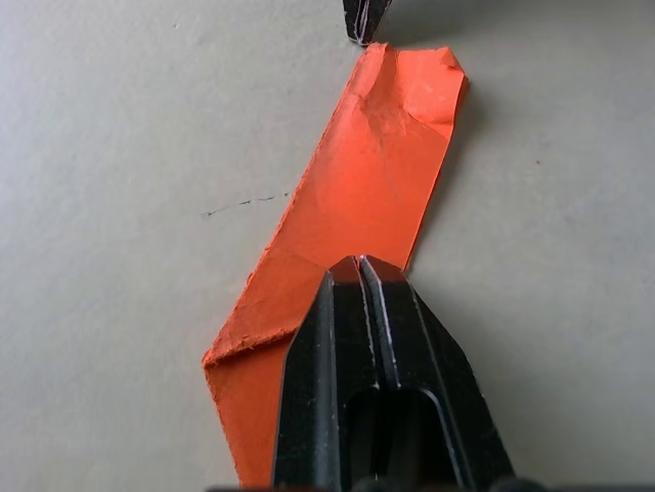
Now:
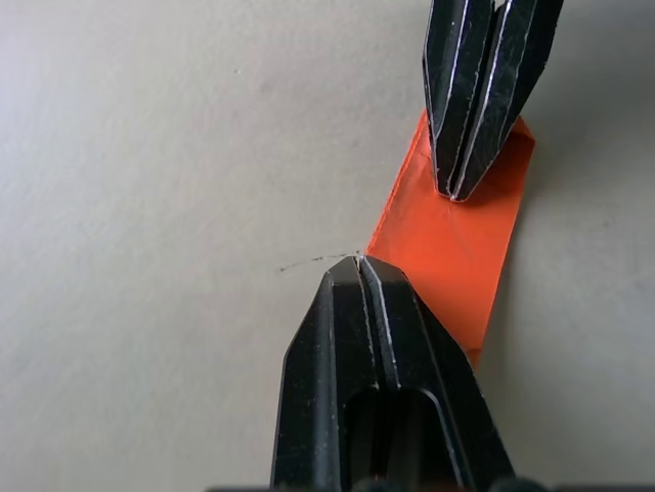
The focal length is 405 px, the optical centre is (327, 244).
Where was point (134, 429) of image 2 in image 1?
[53, 374]
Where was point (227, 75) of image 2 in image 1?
[166, 29]
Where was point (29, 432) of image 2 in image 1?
out of view
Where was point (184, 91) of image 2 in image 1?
[122, 47]
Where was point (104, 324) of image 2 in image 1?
[29, 274]
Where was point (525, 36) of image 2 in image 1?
out of view
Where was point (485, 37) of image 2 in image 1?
out of view
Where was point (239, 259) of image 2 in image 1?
[168, 206]
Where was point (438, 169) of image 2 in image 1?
moved
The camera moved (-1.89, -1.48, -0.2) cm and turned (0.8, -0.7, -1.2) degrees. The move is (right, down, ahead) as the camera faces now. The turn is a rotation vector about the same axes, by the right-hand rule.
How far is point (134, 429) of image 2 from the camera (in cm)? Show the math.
Match in image 1: (53, 374)
Lens distortion: small
Without the rotation = (53, 374) rotated by (-0.8, 0.7, 1.2) degrees = (56, 373)
Parallax in x = 56 − 134 = -78 px
Pixels from centre = 56 − 327 = -271 px
Depth = (focal length × move right − pixels from centre × move ahead) ÷ parallax = (405 × (-1.89) − (-271) × (-0.2)) ÷ (-78) = (-765.45 − 54.2) ÷ (-78) = -819.65 ÷ (-78) = 10.5 cm
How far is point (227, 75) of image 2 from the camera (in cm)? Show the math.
Match in image 1: (166, 29)
Lens distortion: small
Without the rotation = (166, 29) rotated by (-0.8, 0.7, 1.2) degrees = (177, 34)
Parallax in x = 177 − 227 = -50 px
Pixels from centre = 177 − 327 = -150 px
Depth = (focal length × move right − pixels from centre × move ahead) ÷ parallax = (405 × (-1.89) − (-150) × (-0.2)) ÷ (-50) = (-765.45 − 30) ÷ (-50) = -795.45 ÷ (-50) = 15.9 cm
